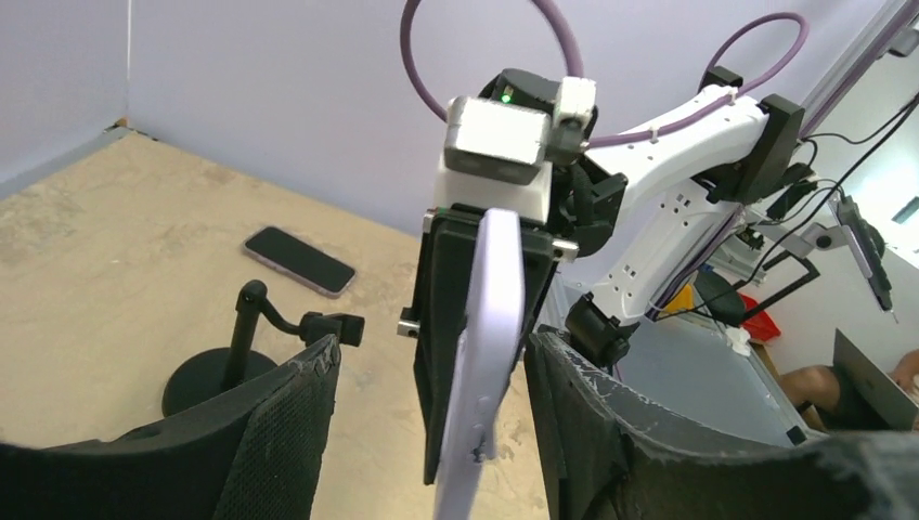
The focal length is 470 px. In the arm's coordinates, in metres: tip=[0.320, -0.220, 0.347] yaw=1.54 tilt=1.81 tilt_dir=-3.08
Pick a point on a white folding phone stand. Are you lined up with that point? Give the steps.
White folding phone stand: pixel (489, 336)
Spot straight below the gripper: (442, 343)
Gap right in the picture ≈ 0.006 m
Gap up in the picture ≈ -0.016 m
Picture right, in the arm's axes = (cos(yaw), sin(yaw)) = (cos(1.54), sin(1.54)) = (0.031, 1.000)
Picture up, in the arm's axes = (-sin(yaw), cos(yaw)) = (-1.000, 0.031)
Move = gap right × picture right + gap up × picture up = 0.006 × (0.031, 1.000) + (-0.016) × (-1.000, 0.031) = (0.016, 0.006) m
Goal = tip + move = (0.320, -0.220) + (0.016, 0.006) = (0.336, -0.214) m
Distance to move = √(0.016² + 0.006²) = 0.017 m
Lined up (within 0.02 m)? 0.017 < 0.02, so yes
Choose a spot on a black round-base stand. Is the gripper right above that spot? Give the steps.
Black round-base stand: pixel (196, 381)
Spot straight below the gripper: (442, 343)
Gap right in the picture ≈ -0.146 m
Gap up in the picture ≈ 0.203 m (measured parallel to the ground, though from here the point appears below the landing spot)
Picture right, in the arm's axes = (cos(yaw), sin(yaw)) = (cos(1.54), sin(1.54)) = (0.031, 1.000)
Picture up, in the arm's axes = (-sin(yaw), cos(yaw)) = (-1.000, 0.031)
Move = gap right × picture right + gap up × picture up = -0.146 × (0.031, 1.000) + 0.203 × (-1.000, 0.031) = (-0.208, -0.140) m
Goal = tip + move = (0.320, -0.220) + (-0.208, -0.140) = (0.112, -0.360) m
Distance to move = √((-0.208)² + (-0.140)²) = 0.251 m
Lined up (within 0.02 m)? 0.251 ≥ 0.02, so no
